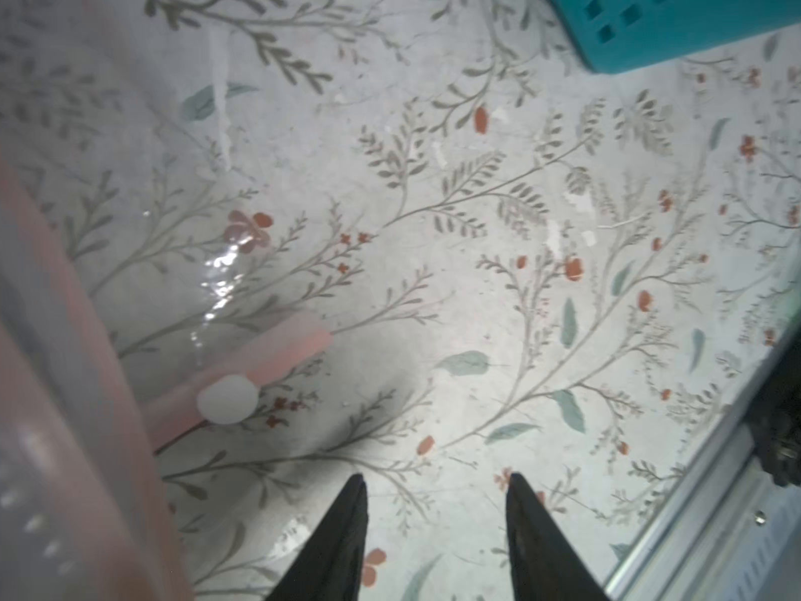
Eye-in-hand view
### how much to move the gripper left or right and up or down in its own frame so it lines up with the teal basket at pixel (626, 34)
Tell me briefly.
Move the gripper 3.2 inches right and 4.6 inches up.

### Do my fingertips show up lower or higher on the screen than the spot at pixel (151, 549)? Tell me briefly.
In the frame, the fingertips appear higher than the spot at pixel (151, 549).

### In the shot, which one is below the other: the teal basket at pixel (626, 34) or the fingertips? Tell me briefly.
The fingertips appear below the teal basket at pixel (626, 34) in the shot.

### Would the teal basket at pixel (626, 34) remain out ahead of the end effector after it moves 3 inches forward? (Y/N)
Y

